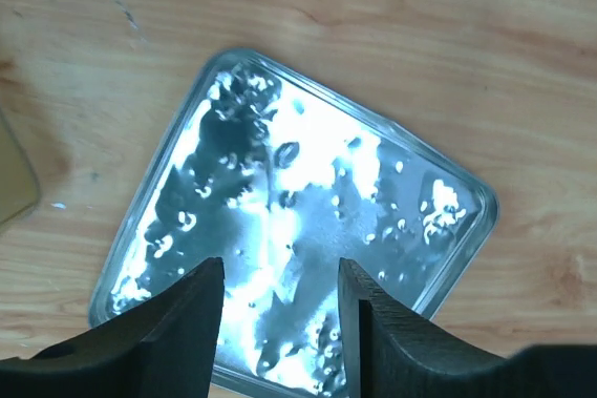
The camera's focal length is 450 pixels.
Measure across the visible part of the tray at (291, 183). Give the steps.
True size ≈ 19.4 cm
Edge pixels: (225, 386), (366, 109)
Size in the image = √((366 − 225)² + (386 − 109)²) = 311 px
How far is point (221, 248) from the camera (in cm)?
25.9
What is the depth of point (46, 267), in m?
0.251
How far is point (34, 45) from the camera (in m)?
0.213
